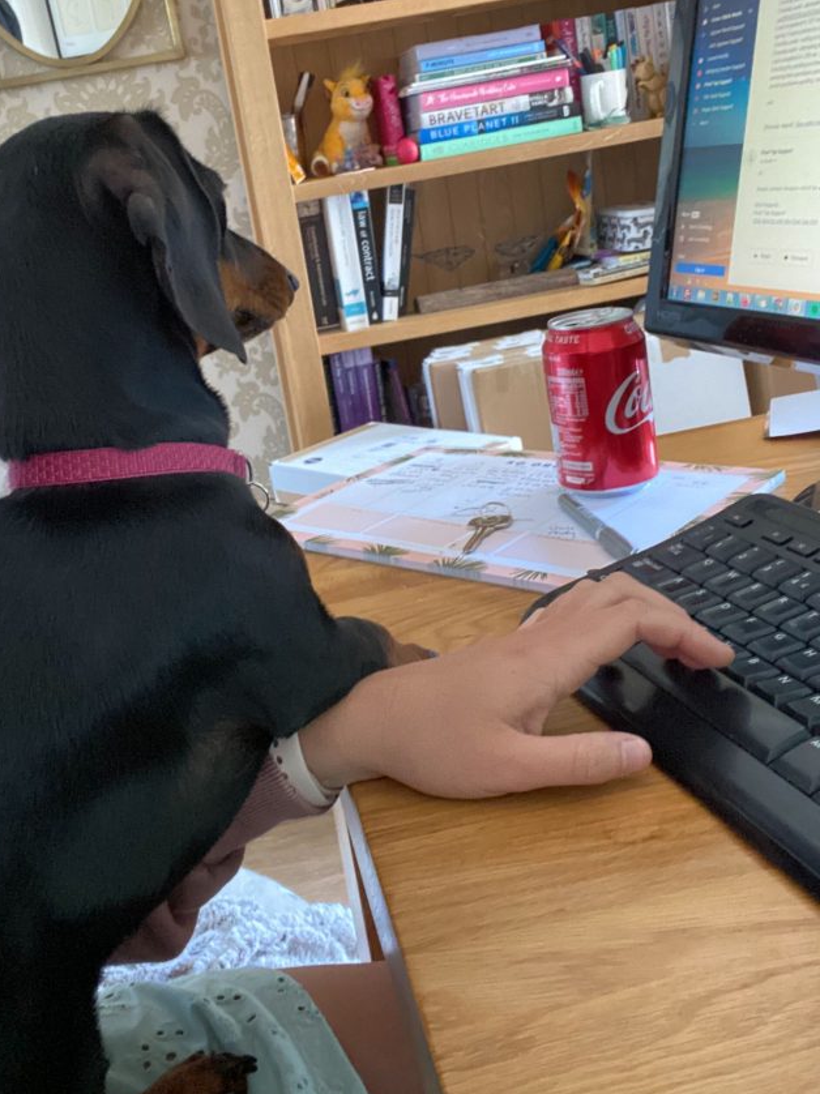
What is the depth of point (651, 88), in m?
2.033
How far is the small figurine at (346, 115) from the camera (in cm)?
201.0
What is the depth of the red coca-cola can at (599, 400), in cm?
77.8
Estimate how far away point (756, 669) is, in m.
0.486
